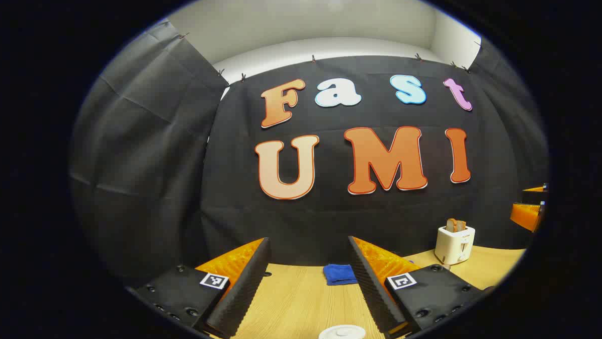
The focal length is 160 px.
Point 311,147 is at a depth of 0.733 m.
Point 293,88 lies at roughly 0.808 m from the camera.
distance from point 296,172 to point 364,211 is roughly 0.368 m
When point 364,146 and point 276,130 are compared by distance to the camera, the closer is point 364,146.
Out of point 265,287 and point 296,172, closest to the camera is point 265,287.
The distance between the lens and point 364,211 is 0.632 m.
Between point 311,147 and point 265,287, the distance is 0.706 m.
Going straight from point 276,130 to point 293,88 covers 0.306 m.
